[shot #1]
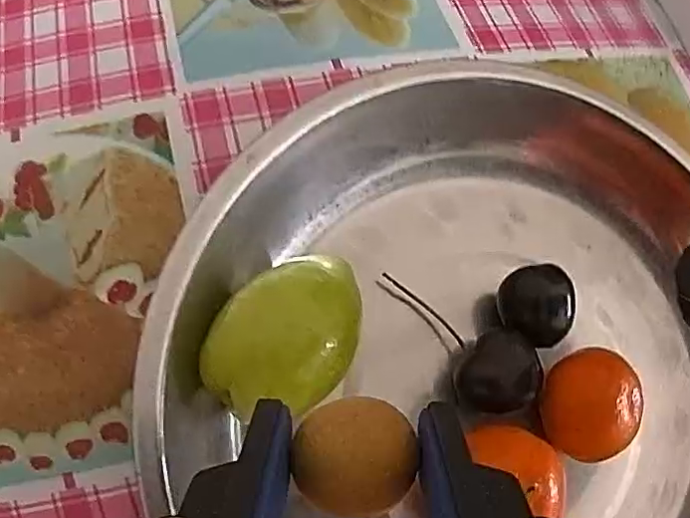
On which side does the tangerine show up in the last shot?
Right.
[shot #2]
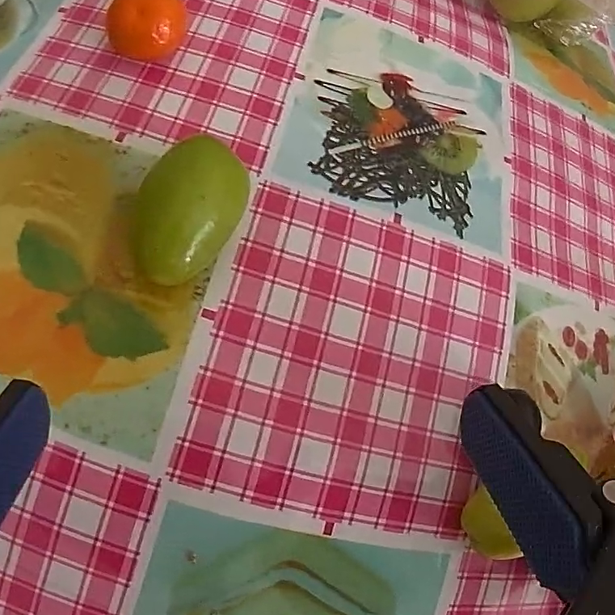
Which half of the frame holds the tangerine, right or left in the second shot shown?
Left.
